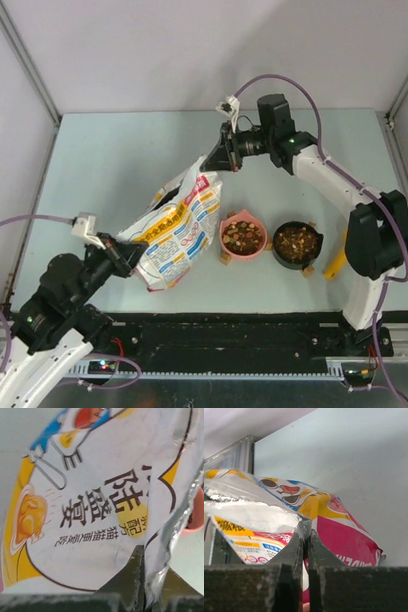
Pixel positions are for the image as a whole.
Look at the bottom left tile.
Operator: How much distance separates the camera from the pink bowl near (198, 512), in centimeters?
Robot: 42.8 cm
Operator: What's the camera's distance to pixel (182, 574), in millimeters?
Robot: 405 mm
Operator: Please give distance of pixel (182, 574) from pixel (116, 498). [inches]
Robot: 11.8 in
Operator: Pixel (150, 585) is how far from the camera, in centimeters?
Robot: 8.5 cm
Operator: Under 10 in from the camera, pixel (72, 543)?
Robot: yes
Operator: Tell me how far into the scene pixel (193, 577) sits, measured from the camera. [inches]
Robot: 16.3 in
